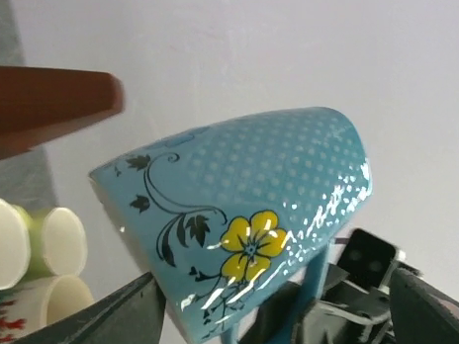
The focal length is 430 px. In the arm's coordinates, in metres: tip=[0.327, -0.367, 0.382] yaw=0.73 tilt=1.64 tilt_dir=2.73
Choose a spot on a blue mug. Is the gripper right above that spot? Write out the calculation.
Blue mug: at (250, 205)
Where the gripper would land: (252, 282)
Gap right in the image ≈ -0.027 m
Gap up in the image ≈ 0.006 m
Image right, in the arm's axes = (cos(yaw), sin(yaw)) = (cos(0.73), sin(0.73)) = (0.745, 0.667)
Image up, in the arm's axes = (-sin(yaw), cos(yaw)) = (-0.667, 0.745)
Move = gap right · image right + gap up · image up = -0.027 · (0.745, 0.667) + 0.006 · (-0.667, 0.745) = (-0.024, -0.014) m
Goal = tip + move = (0.327, -0.367) + (-0.024, -0.014) = (0.303, -0.381) m
Length of the move = √((-0.024)² + (-0.014)²) = 0.028 m
Lined up (within 0.02 m)? 0.028 ≥ 0.02, so no
